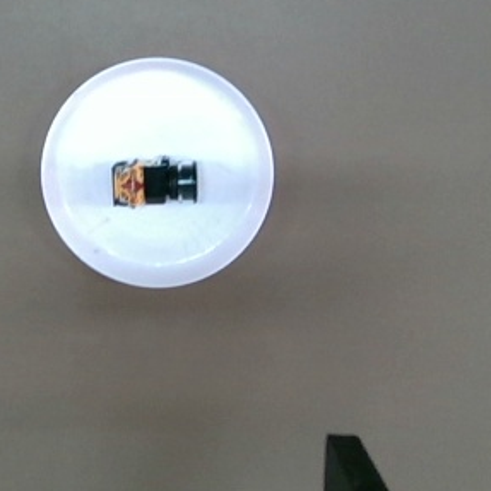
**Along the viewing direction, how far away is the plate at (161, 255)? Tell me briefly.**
55.9 cm, roughly.

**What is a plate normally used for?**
A plate is normally used for holding or serving food.

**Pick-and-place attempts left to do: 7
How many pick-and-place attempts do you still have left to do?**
I have 7 pick-and-place attempts left to do.

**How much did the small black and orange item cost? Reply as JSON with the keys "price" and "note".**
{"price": null, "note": "The price can't be told from the photo."}

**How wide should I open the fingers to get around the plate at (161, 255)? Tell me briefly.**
About 18.8 cm.

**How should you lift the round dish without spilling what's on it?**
Keep it level, lift slowly

